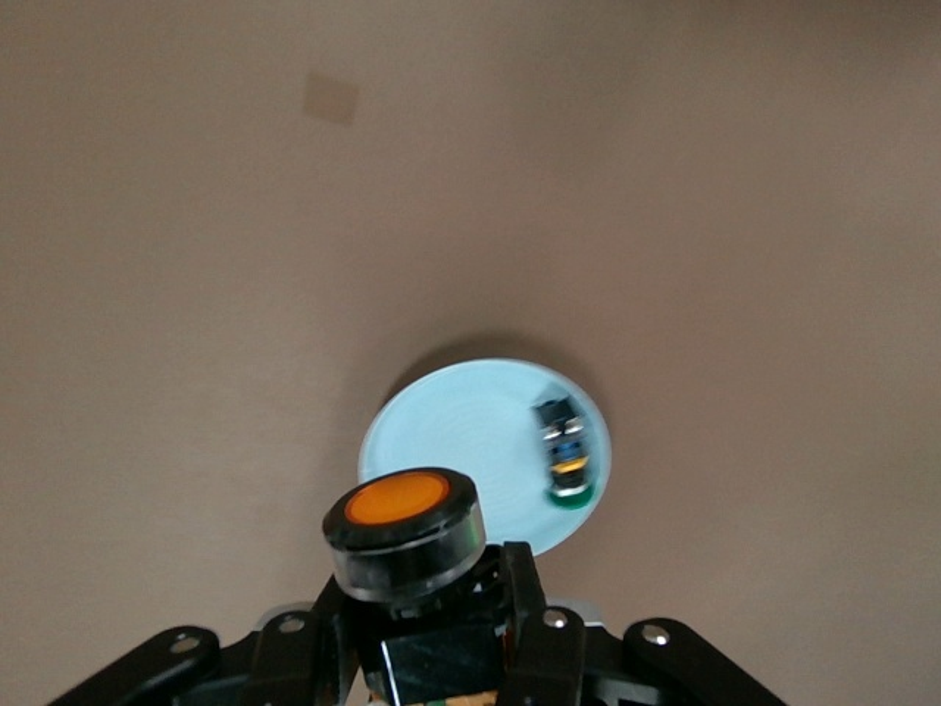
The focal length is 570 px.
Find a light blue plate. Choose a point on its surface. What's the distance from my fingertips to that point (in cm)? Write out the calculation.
Where the fingertips would meet: pixel (439, 574), depth ≈ 16.4 cm
Light blue plate: pixel (465, 418), depth ≈ 42.2 cm
Forward = object depth - fingertip depth = 42.2 - 16.4 = 25.8 cm
Right of the fingertips ≈ 0.3 cm
Down from the fingertips ≈ -1.9 cm
Total distance = sqrt(forward^2 + right^2 + down^2) = sqrt(25.8^2 + 0.3^2 + (-1.9)^2) = 25.9 cm
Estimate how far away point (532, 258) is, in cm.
38.0
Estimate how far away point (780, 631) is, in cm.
54.9
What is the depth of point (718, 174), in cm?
36.9
